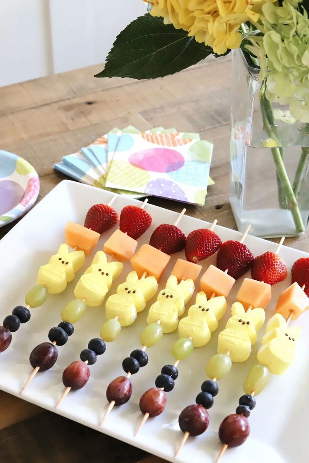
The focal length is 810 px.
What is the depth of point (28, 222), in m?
0.821
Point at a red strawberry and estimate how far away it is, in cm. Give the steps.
Position in the image: (201, 245)
Edges: (185, 256), (216, 234)
Size in pixels = √((216 − 185)² + (256 − 234)²) = 38 px
Physical size ≈ 3.6 cm
Distance from the camera = focal length × physical size / size in pixels = 810 × 3.6 / 38 = 76.7 cm
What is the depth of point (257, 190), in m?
0.818
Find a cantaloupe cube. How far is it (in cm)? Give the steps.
Position in the image: (150, 261)
Edges: (131, 259), (167, 264)
Size in pixels = √((167 − 131)² + (264 − 259)²) = 36 px
Physical size ≈ 3.4 cm
Distance from the camera = focal length × physical size / size in pixels = 810 × 3.4 / 36 = 76.5 cm
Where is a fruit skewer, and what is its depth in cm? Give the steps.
Position in the image: (234, 337)
Edges: (175, 455), (282, 237)
Size in pixels = √((282 − 175)² + (455 − 237)²) = 243 px
Physical size ≈ 21.2 cm
Distance from the camera = focal length × physical size / size in pixels = 810 × 21.2 / 243 = 70.7 cm
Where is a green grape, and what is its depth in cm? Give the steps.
Position in the image: (256, 379)
Edges: (248, 393), (264, 365)
Size in pixels = √((264 − 248)² + (393 − 365)²) = 32 px
Physical size ≈ 2.7 cm
Distance from the camera = focal length × physical size / size in pixels = 810 × 2.7 / 32 = 68.3 cm
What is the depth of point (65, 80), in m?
1.078
